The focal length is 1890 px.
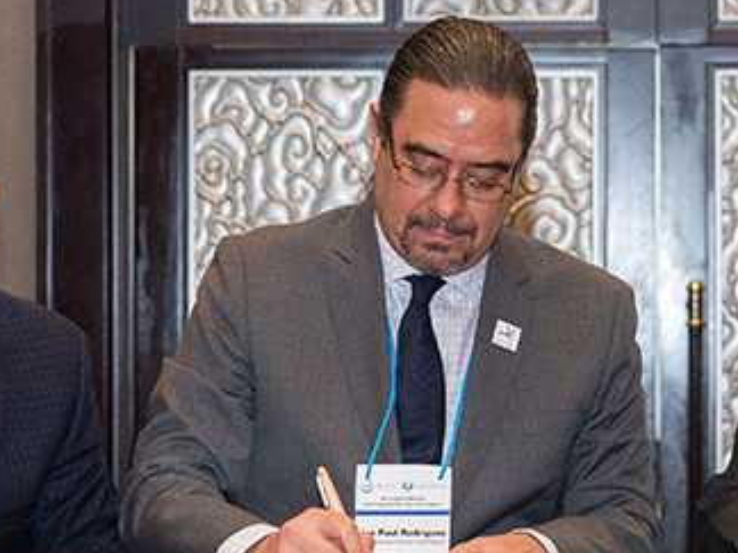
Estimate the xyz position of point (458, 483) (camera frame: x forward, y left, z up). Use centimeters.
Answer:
(278, -13, -31)

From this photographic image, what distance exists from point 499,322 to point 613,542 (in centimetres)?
39

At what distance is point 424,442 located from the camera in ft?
9.20

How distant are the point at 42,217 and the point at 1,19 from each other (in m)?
0.53

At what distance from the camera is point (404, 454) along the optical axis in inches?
110

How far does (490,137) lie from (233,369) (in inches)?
20.7

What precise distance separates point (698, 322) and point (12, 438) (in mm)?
2558

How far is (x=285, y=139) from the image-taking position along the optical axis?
16.4 feet

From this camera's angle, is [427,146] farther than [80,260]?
No

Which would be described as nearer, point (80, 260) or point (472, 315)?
point (472, 315)

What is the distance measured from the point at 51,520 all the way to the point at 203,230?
7.32 ft

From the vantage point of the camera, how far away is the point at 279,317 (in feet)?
9.44

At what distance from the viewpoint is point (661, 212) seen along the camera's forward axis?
4.95m

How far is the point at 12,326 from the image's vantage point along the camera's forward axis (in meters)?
2.90

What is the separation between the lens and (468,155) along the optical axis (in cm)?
279

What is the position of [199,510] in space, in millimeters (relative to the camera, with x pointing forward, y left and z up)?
(2585, 233, -323)

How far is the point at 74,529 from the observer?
9.34 ft

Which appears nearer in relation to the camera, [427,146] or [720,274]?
[427,146]

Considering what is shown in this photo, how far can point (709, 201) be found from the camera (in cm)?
494

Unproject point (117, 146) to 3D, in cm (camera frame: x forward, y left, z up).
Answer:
(502, 67, 34)

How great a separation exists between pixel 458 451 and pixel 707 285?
2304mm
